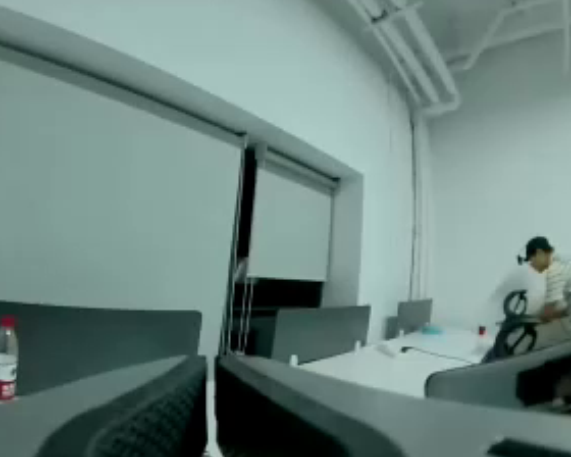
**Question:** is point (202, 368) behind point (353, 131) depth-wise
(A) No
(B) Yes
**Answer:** (A)

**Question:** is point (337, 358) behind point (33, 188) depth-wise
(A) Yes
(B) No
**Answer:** (A)

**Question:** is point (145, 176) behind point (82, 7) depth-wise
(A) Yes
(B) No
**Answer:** (A)

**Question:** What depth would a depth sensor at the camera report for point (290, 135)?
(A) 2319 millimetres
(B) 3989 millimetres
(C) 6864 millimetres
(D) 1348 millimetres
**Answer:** (D)

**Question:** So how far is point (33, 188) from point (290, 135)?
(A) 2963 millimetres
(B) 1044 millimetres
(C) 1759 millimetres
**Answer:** (B)

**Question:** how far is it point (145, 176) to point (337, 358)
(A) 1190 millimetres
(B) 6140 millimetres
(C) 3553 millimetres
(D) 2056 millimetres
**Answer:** (A)

